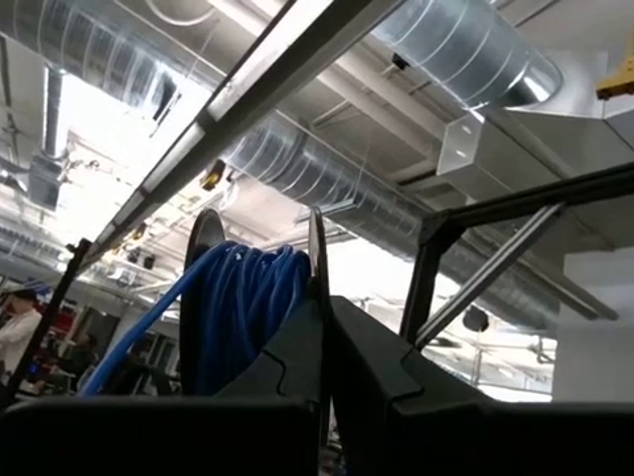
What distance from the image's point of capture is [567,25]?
1809mm

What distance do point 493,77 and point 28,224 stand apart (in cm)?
528.0

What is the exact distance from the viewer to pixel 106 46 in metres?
2.095

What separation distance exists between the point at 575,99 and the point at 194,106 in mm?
1779

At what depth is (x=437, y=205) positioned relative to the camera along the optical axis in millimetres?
3362

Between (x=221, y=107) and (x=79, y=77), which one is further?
(x=79, y=77)

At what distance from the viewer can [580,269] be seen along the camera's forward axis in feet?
11.426

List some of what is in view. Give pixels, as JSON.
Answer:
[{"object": "spool", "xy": [316, 270]}]

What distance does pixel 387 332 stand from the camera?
0.082m

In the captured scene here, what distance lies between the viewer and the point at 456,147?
6.961 ft

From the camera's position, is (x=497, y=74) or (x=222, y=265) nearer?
(x=222, y=265)

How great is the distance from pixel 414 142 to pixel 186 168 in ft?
4.301

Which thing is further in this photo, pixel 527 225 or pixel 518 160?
pixel 518 160

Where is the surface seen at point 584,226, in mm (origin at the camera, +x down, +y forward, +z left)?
(-79, 3190, -1895)

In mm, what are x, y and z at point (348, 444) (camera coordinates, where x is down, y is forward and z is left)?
(40, 82, -6)

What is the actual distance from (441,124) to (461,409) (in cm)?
260.5

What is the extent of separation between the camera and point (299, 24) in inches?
46.19

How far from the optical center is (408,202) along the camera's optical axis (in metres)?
3.232
